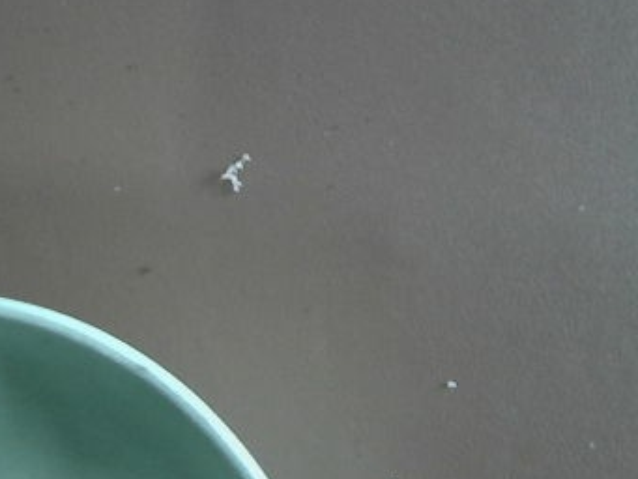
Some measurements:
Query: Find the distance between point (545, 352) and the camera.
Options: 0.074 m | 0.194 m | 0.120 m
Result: 0.194 m
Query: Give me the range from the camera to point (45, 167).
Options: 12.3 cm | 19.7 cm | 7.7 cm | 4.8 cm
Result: 19.7 cm
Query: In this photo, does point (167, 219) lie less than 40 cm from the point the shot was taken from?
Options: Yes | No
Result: Yes
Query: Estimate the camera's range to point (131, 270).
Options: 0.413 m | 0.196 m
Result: 0.196 m
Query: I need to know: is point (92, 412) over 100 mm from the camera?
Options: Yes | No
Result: Yes
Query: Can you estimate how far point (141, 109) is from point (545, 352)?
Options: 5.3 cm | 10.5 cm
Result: 10.5 cm
